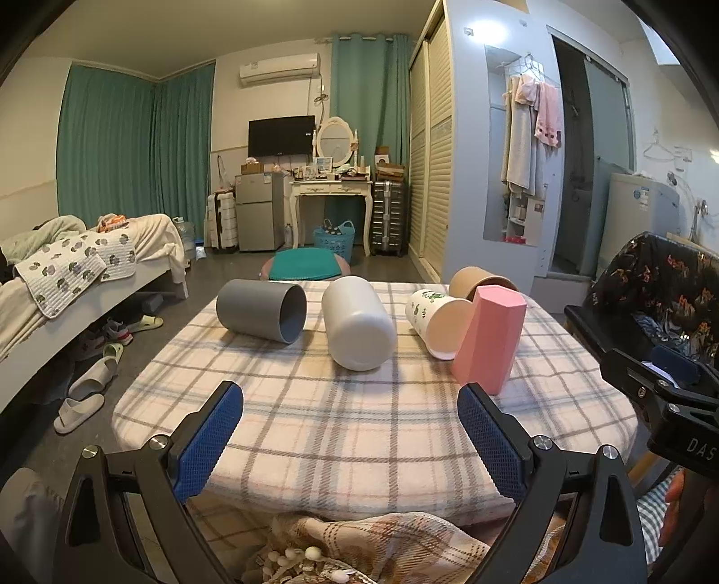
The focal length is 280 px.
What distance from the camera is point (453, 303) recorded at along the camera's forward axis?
0.271m

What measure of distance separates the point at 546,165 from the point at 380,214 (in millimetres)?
1543

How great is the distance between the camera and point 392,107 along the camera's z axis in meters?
2.269

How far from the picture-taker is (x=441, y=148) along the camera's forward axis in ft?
4.922

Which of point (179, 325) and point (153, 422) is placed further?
point (179, 325)

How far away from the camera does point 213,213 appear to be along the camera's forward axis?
2530 millimetres

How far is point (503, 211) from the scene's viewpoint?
1.284 m

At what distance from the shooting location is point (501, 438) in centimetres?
6.8

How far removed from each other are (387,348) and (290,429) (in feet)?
0.390

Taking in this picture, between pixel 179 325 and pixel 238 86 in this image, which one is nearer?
pixel 179 325

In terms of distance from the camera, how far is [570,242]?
6.524 feet

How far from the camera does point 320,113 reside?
2.354m

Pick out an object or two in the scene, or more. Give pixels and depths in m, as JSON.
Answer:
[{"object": "table", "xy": [360, 449], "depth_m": 0.192}]

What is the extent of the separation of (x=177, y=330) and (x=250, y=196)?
1662mm

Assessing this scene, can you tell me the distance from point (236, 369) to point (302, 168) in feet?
8.862

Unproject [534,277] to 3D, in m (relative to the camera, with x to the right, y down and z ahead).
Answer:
(1.149, -0.185, 1.424)

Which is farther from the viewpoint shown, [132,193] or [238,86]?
[132,193]

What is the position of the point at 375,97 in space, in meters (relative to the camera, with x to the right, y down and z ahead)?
(0.276, -2.155, 2.235)
